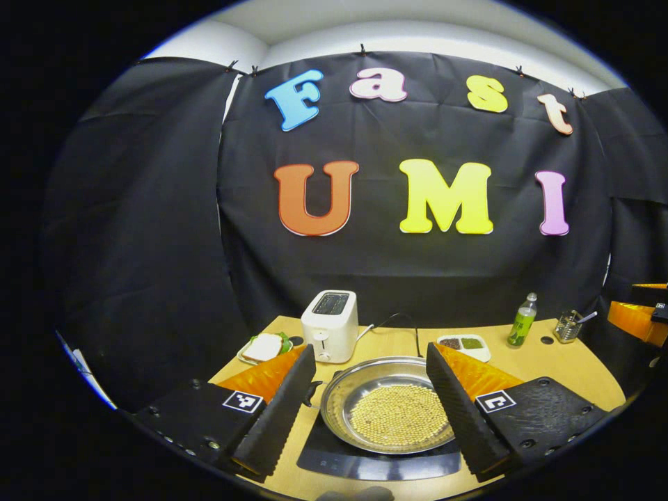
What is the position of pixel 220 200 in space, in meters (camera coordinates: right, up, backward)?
(-0.493, 0.235, -0.840)

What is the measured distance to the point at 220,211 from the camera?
83.8 centimetres

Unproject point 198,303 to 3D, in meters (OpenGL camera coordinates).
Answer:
(-0.530, -0.220, -0.717)

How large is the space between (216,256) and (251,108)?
725 millimetres

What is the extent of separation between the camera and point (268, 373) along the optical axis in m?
0.104

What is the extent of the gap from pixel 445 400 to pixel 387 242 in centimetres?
66.3

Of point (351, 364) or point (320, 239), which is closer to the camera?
point (351, 364)

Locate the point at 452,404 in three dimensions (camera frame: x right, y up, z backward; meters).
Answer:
(0.051, -0.083, -0.069)

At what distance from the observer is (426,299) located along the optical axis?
2.354ft

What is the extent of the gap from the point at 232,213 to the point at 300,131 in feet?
1.461

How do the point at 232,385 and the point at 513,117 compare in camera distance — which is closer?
the point at 232,385

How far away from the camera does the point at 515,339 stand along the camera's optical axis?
0.427 metres

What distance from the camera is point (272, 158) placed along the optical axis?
2.496 ft

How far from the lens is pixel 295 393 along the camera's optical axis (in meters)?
0.097

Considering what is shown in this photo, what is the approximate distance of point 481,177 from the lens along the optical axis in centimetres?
59.9

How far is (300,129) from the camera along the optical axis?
0.719 m

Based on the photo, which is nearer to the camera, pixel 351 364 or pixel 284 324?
pixel 351 364

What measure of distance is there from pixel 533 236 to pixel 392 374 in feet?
2.399

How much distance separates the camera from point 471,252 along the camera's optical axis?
65.1 centimetres

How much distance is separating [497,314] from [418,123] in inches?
34.36

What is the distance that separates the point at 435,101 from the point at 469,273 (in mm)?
735
